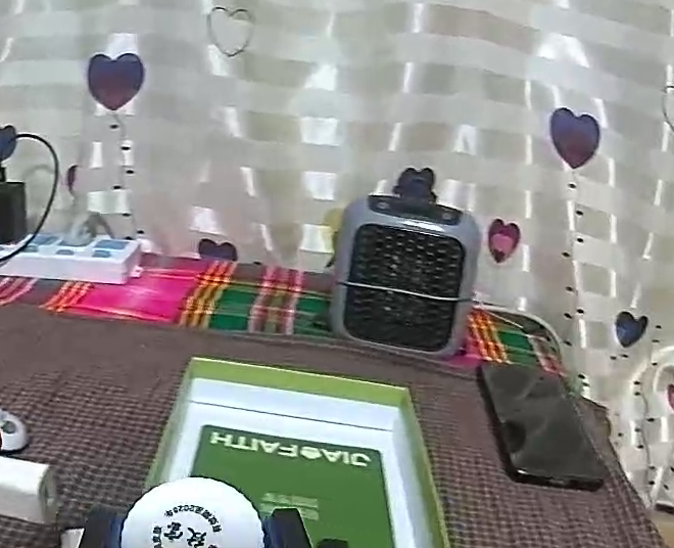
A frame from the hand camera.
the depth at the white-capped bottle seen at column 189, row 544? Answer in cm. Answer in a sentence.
The white-capped bottle seen at column 189, row 544 sits 9.8 centimetres from the camera.
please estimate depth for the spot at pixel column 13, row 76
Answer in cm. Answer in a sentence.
The spot at pixel column 13, row 76 appears at a camera distance of 63.5 centimetres.
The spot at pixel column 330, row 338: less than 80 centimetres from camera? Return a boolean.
true
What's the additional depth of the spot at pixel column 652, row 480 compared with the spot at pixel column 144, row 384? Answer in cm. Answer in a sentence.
Along the optical axis, the spot at pixel column 652, row 480 is offset behind the spot at pixel column 144, row 384 by 28.7 centimetres.
